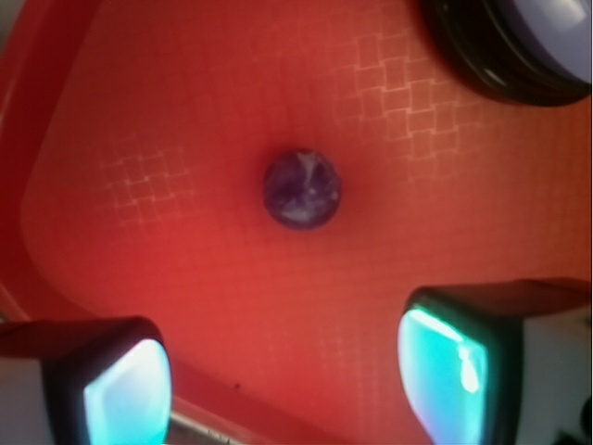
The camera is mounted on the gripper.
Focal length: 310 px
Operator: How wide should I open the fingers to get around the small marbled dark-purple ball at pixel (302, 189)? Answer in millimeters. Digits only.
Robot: 25
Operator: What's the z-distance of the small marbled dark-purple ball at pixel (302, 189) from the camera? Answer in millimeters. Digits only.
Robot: 95
